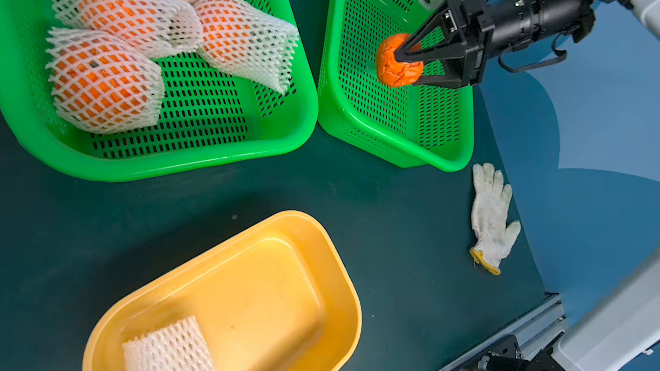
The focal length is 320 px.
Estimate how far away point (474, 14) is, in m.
0.33
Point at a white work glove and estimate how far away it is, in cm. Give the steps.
Pixel: (497, 238)
Edges: (494, 274), (497, 170)
Apparent size = √((497 - 494)² + (274 - 170)²) = 104 px
Physical size ≈ 20.0 cm
Depth = focal length × physical size / apparent size = 320 × 20.0 / 104 = 61.5 cm
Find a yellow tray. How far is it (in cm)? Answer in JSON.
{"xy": [266, 291], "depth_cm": 36.7}
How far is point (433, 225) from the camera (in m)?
0.54
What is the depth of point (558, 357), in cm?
39.5
